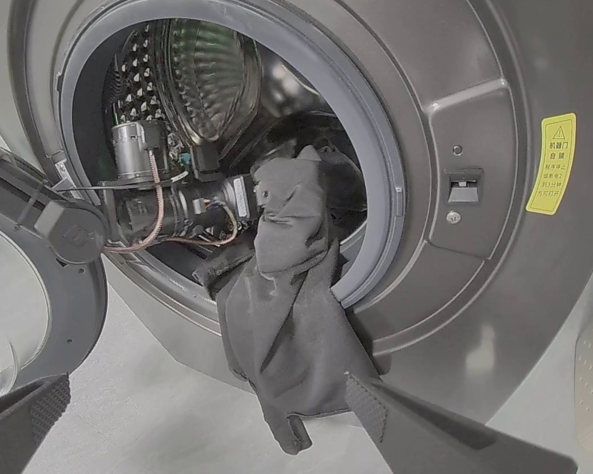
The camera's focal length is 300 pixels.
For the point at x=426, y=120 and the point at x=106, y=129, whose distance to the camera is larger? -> The point at x=106, y=129.
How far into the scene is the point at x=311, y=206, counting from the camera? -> 29.8 cm.
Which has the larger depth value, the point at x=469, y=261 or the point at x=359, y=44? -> The point at x=469, y=261.
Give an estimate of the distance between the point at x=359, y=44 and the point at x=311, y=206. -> 17.7 cm.
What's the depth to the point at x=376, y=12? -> 12.0 cm.
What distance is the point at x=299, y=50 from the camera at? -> 13.8 cm.
